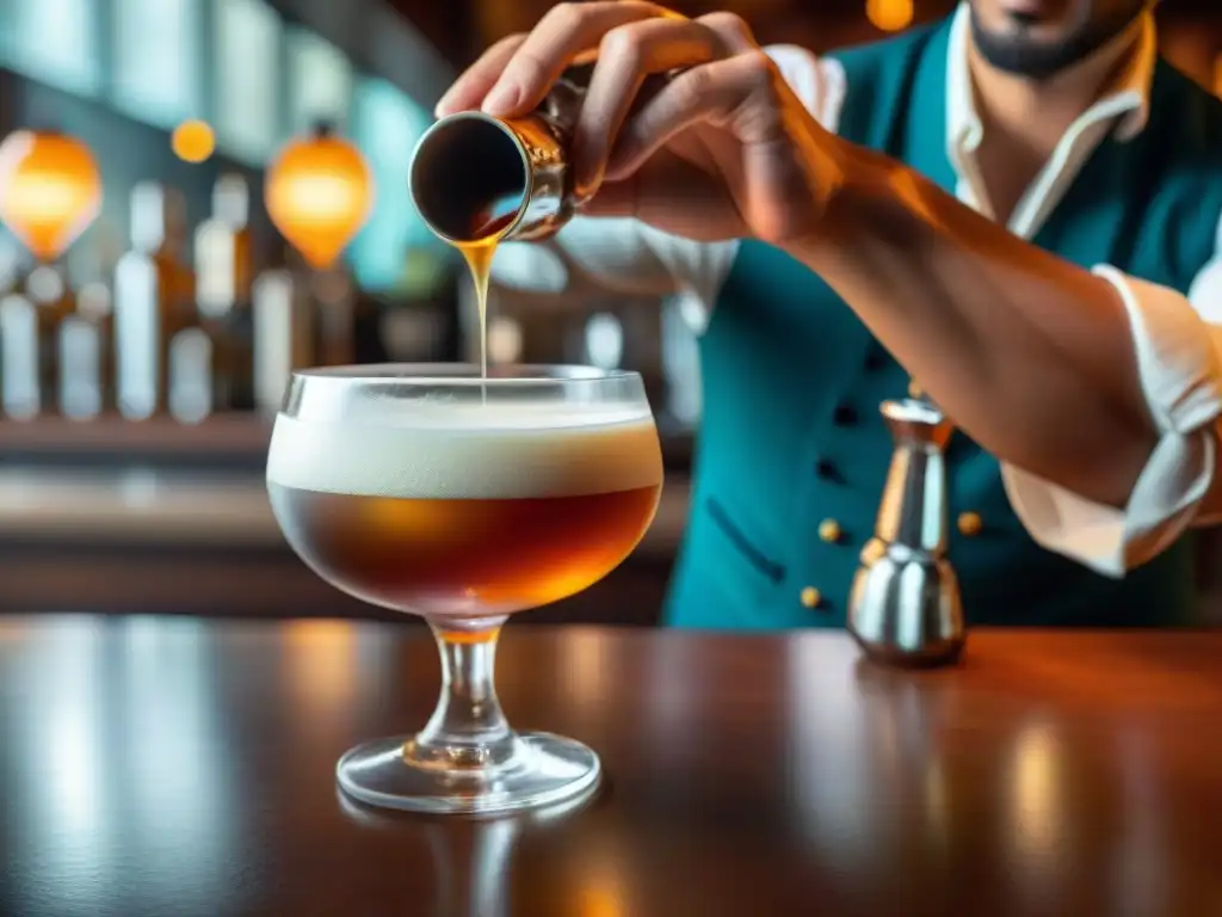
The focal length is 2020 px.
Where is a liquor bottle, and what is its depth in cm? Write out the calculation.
Pixel: (226, 290)
Opposite edges: (223, 174), (232, 407)
Size in pixels = sqrt((232 - 223)^2 + (407 - 174)^2) = 233 px
True size: about 26.6 cm
Distance from the camera = focal length * true size / size in pixels = 2020 * 26.6 / 233 = 230.6 cm
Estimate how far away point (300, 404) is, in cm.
69.1
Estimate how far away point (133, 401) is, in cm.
216.5
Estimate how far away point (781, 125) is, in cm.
80.1
